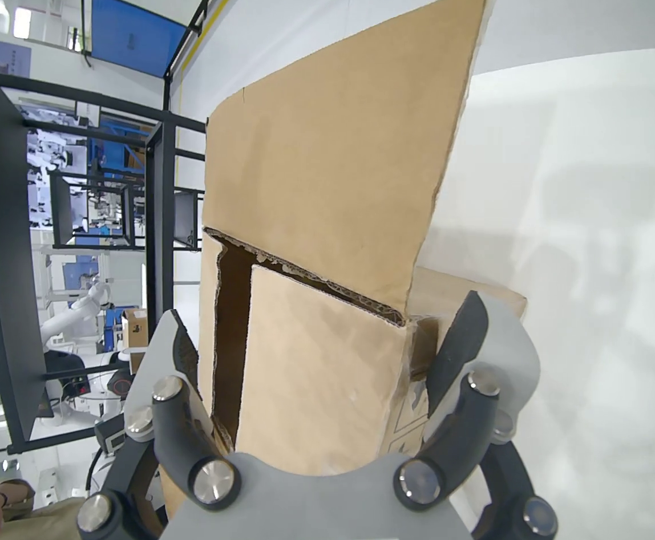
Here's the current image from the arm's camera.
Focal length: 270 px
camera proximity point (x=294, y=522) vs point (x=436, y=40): Point (x=294, y=522).
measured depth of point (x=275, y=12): 1721 mm.
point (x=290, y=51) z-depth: 1589 mm.
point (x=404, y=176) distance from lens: 111 mm.
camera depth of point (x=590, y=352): 184 mm.
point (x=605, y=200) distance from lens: 175 mm.
